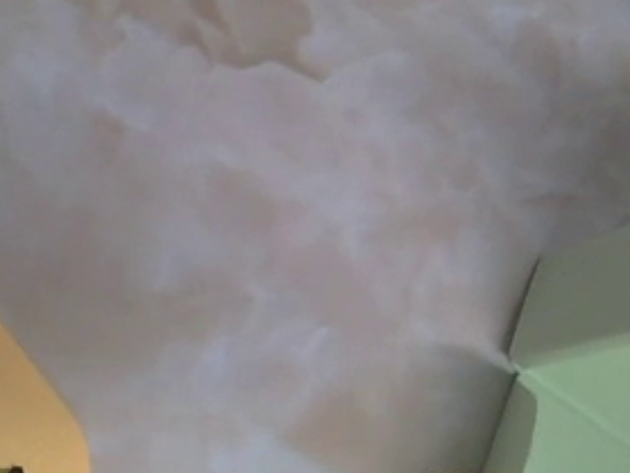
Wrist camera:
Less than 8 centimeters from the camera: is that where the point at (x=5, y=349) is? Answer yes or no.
no
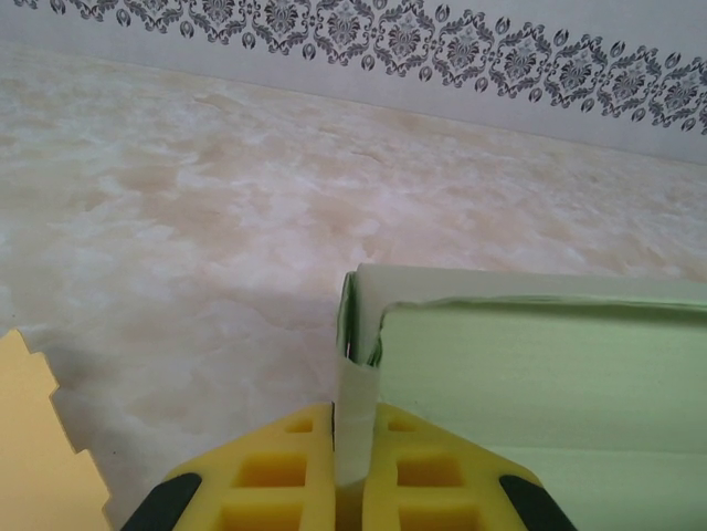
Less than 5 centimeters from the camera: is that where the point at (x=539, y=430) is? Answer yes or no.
no
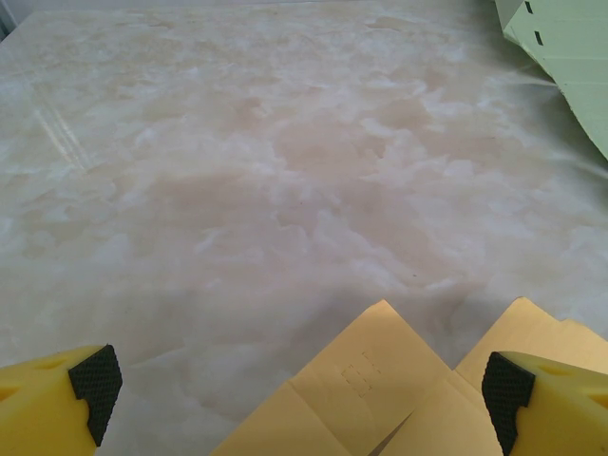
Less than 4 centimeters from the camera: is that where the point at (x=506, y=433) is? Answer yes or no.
no
